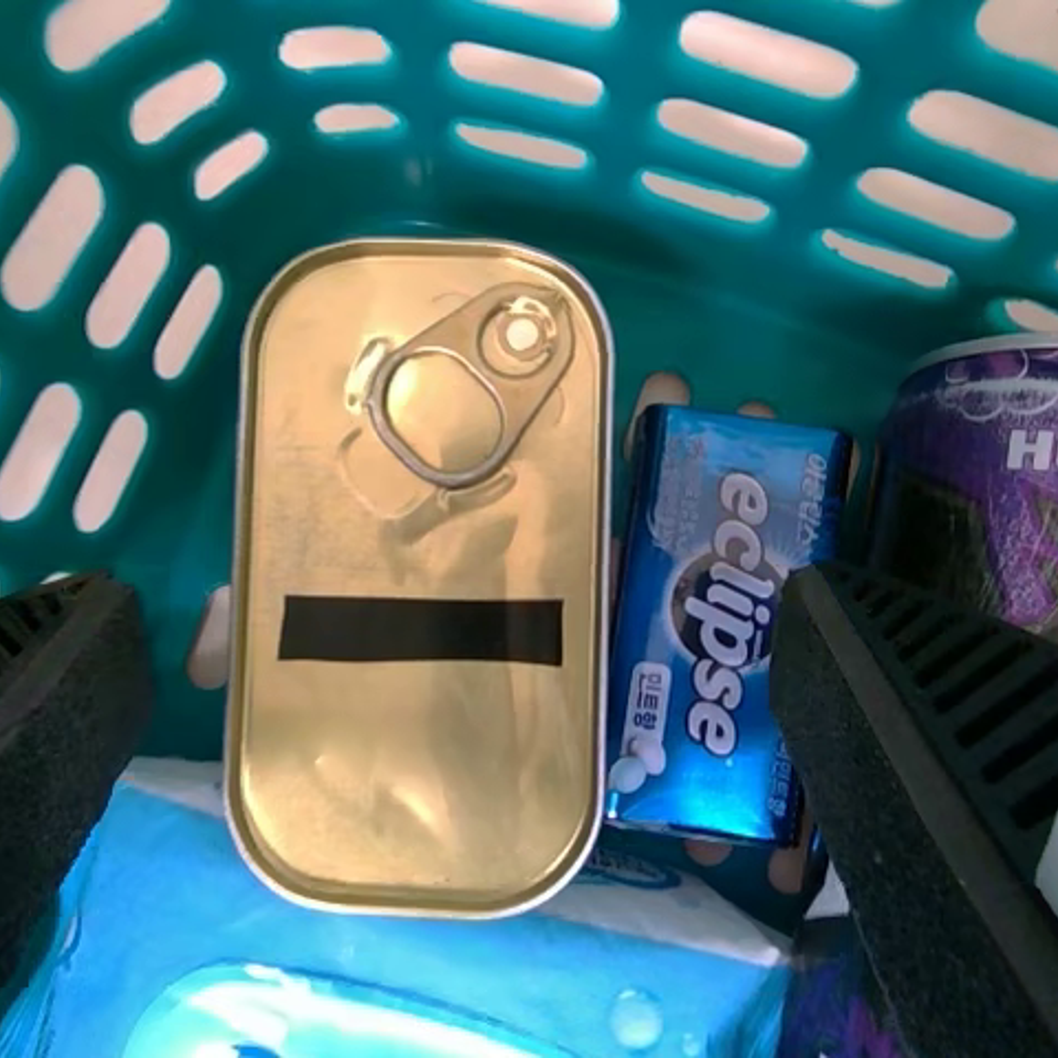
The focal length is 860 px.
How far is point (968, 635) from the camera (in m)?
0.09
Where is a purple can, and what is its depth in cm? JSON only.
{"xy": [1050, 499], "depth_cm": 12.7}
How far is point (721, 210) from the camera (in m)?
0.15
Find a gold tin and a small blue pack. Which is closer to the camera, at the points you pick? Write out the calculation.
Gold tin: pixel (411, 761), depth: about 12.9 cm
Small blue pack: pixel (710, 618), depth: about 15.6 cm
Compare the depths: 12.9 < 15.6
Closer: gold tin
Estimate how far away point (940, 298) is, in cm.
15.5
